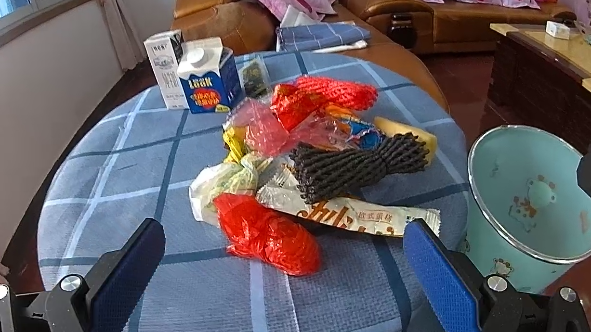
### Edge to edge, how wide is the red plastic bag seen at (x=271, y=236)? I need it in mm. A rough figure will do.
about 40 mm

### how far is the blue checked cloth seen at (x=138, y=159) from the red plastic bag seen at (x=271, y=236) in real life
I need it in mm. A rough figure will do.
about 269 mm

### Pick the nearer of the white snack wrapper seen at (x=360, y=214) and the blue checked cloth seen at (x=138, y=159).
the white snack wrapper

